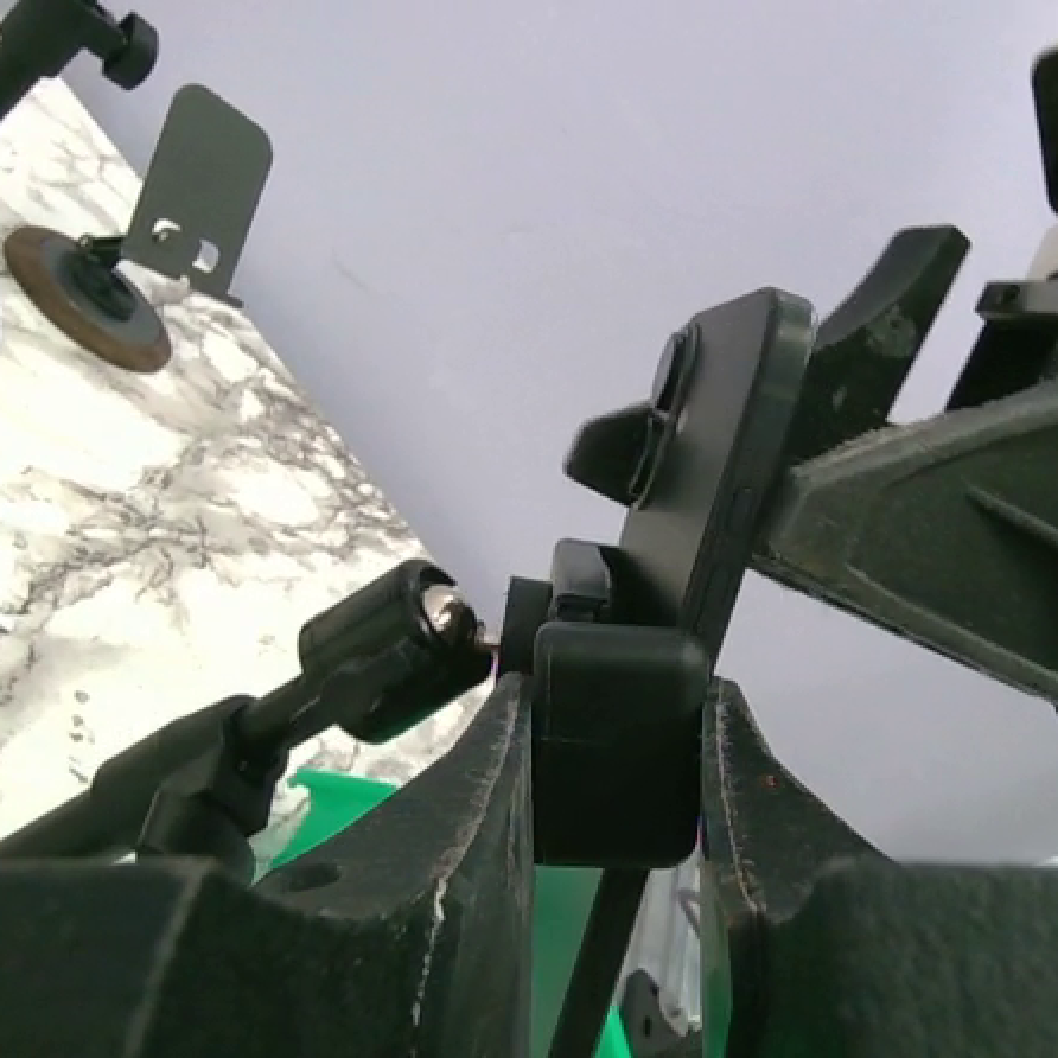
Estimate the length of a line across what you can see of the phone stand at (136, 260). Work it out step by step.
Physical size ≈ 14.8 cm
Opposite edges: (58, 328), (268, 147)
Size in the image = √((268 − 58)² + (328 − 147)²) = 277 px
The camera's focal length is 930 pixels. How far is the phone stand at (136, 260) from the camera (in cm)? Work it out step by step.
Depth = focal length × physical size / size in the image = 930 × 14.8 / 277 = 49.7 cm
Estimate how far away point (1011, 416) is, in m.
0.145
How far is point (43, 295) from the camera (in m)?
0.472
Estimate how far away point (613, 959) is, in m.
0.152
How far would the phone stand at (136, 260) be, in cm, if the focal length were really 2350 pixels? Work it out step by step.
Depth = focal length × physical size / size in the image = 2350 × 14.8 / 277 = 125.6 cm
